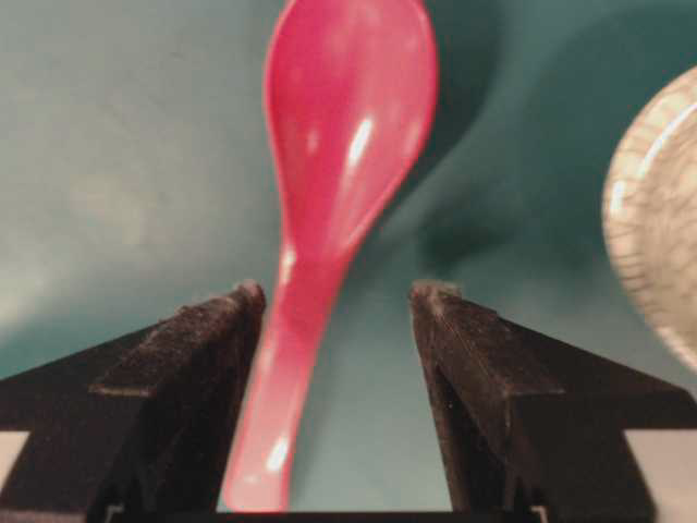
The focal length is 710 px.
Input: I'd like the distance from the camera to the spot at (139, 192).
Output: The spot at (139, 192) appears at a camera distance of 185 millimeters.
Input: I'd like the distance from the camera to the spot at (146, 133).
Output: The spot at (146, 133) appears at a camera distance of 181 millimeters.
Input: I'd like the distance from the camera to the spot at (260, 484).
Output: The spot at (260, 484) appears at a camera distance of 186 millimeters.
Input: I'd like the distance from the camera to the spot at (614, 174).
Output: The spot at (614, 174) appears at a camera distance of 144 millimeters.
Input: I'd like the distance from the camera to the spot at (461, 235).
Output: The spot at (461, 235) appears at a camera distance of 175 millimeters.
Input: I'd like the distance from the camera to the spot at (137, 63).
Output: The spot at (137, 63) appears at a camera distance of 178 millimeters.
